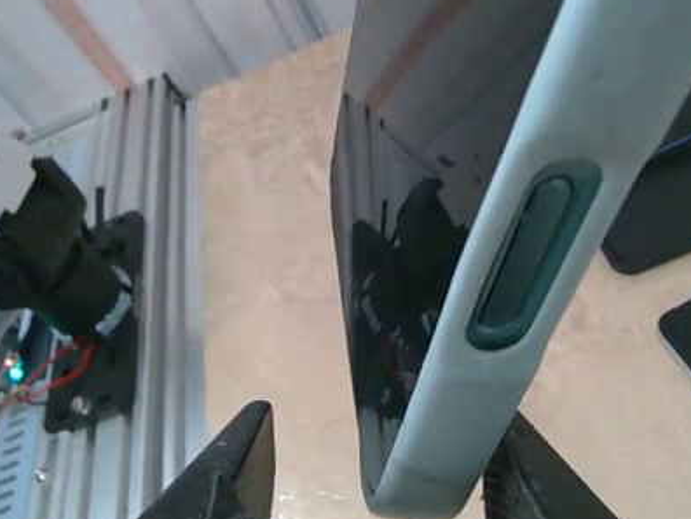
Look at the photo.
how far away is the spot at pixel <561, 259> from the camera in this shot
Answer:
Roughly 6.1 centimetres
how far away is the spot at pixel <117, 121> from the camera in this shot
Answer:
Roughly 74.5 centimetres
how far away is the spot at pixel <4, 483> from the camera in this shot
Answer:
Roughly 51.0 centimetres
